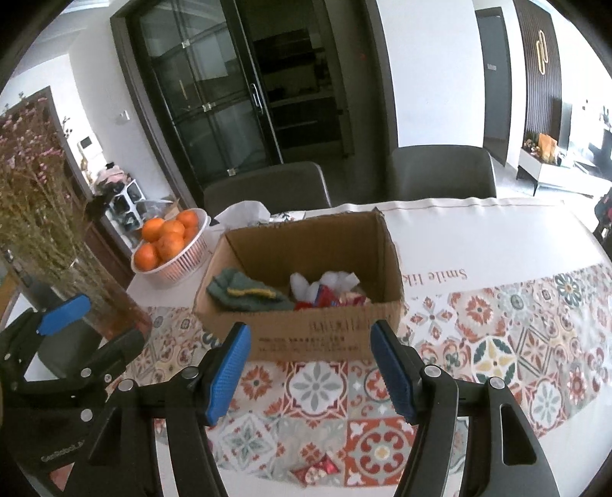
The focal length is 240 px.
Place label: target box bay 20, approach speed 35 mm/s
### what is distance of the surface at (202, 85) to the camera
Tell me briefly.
44.4 inches, roughly.

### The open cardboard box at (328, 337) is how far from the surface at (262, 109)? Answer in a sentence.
The distance is about 54.8 inches.

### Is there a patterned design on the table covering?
Yes, the table covering has a colourful tile-like pattern.

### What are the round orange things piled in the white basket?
They look like oranges or similar citrus fruit.

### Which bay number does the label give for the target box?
The label gives bay 20.

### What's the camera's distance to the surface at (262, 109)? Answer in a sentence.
It's about 48.6 inches away.

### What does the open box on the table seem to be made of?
It seems to be made of cardboard.

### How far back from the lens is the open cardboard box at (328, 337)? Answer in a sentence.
It's about 9.9 inches away.

